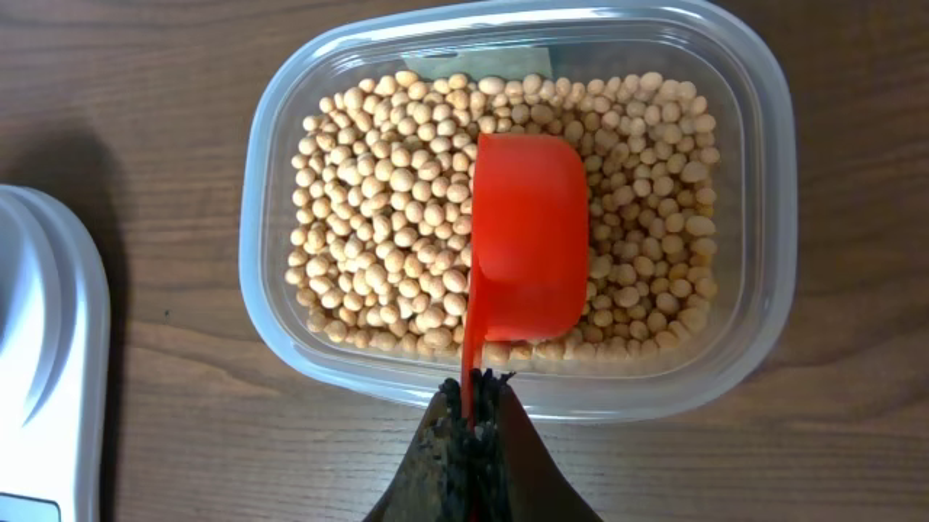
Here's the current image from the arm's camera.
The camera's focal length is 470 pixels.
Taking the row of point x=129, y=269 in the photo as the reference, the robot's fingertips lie below it.
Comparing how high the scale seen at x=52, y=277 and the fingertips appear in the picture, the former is higher.
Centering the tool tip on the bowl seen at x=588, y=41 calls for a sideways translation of 3.9 cm right.
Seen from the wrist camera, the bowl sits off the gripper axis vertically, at 7.2 cm up.
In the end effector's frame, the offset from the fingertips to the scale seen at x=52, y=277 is 20.1 cm left, 3.3 cm down and 13.1 cm forward.
